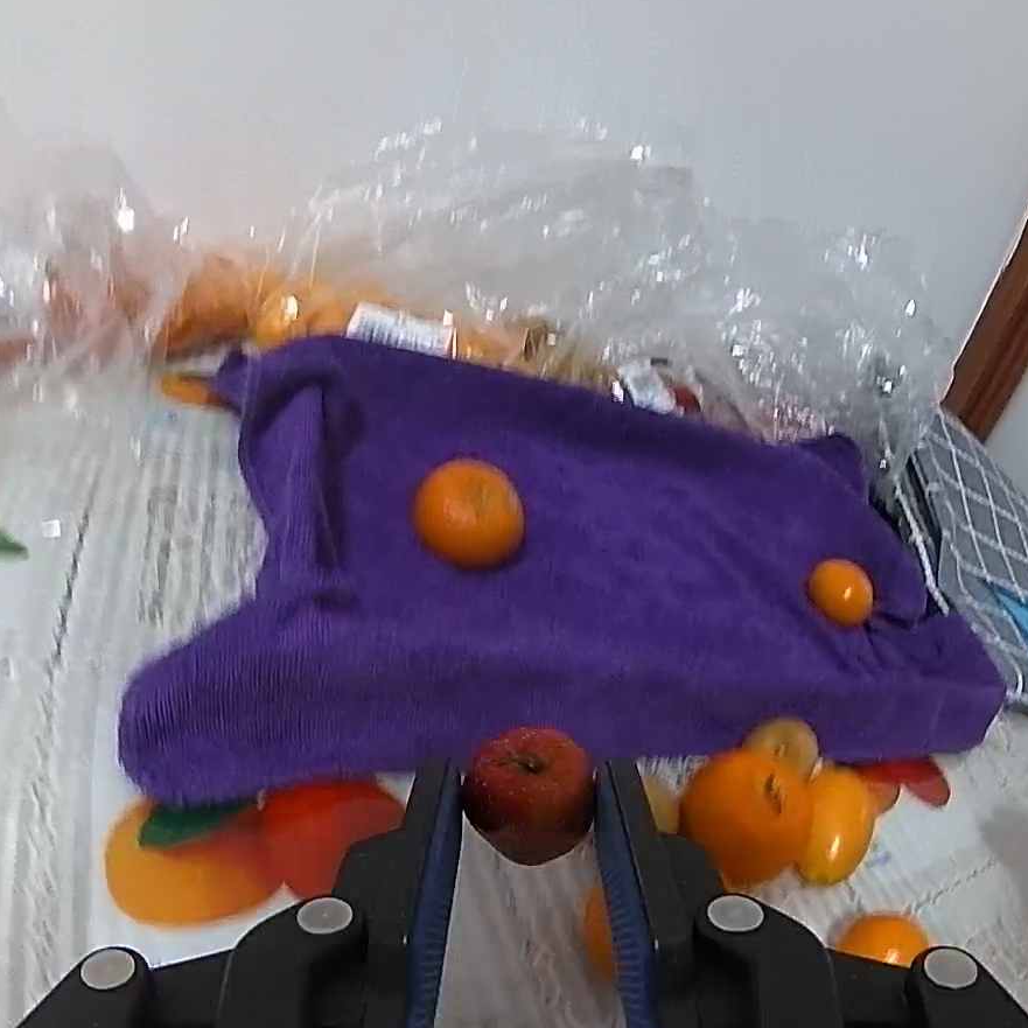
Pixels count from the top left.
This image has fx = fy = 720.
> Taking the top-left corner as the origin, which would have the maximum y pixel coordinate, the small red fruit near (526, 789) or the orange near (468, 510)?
the small red fruit
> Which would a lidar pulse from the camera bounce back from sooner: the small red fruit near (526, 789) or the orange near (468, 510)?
the small red fruit
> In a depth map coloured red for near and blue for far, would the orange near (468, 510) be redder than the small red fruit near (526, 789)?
no
